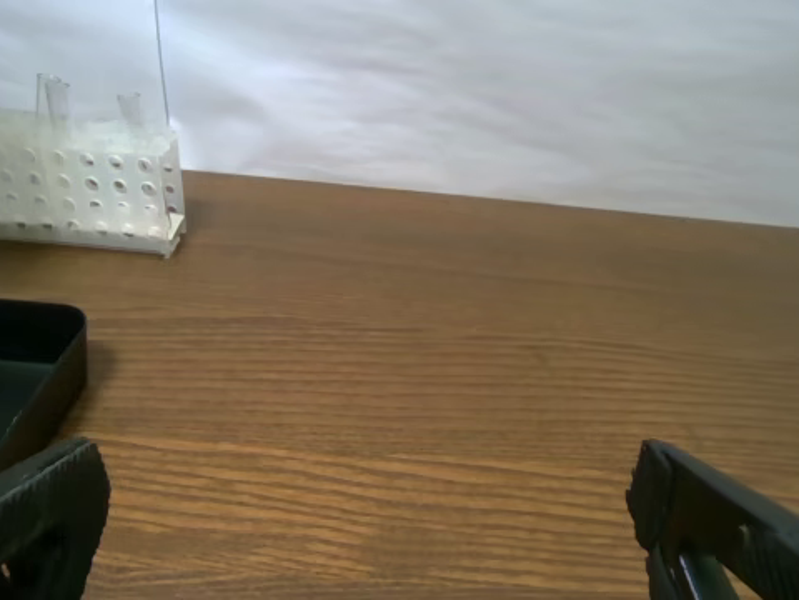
Question: Tell me the sideways distance I'd have to cover to line up with the rack at <55, 199>.
Answer: Left by 0.256m

Question: how far left or right do the fingers have to go to be in line with the tray at <67, 357>
Answer: Left by 0.165m

Question: Would the tray at <67, 357> remain out ahead of the end effector after it moves 0.4m forward? Return a boolean.
Answer: False

Question: How far off is the rack at <55, 199> from whoever took this picture?
Answer: Around 0.434m

